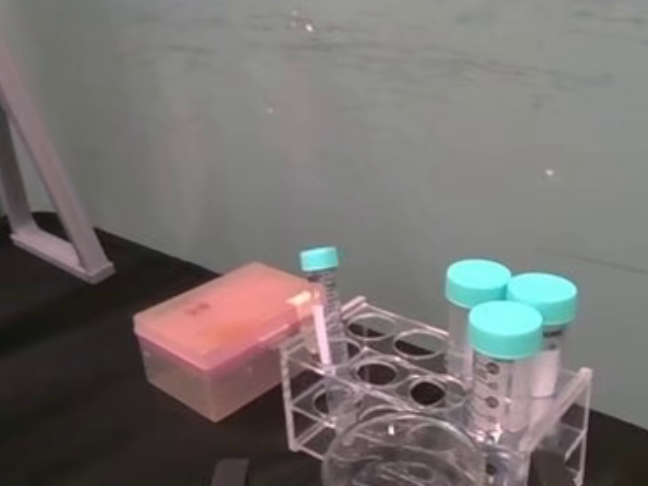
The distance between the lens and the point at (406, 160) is 32.3in.
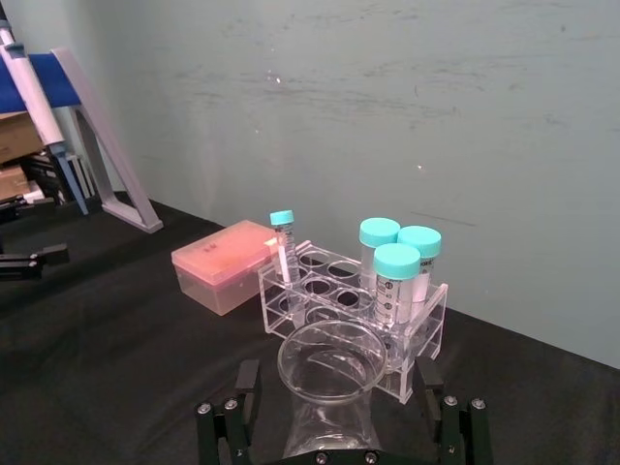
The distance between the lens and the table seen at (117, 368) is 14.3in.
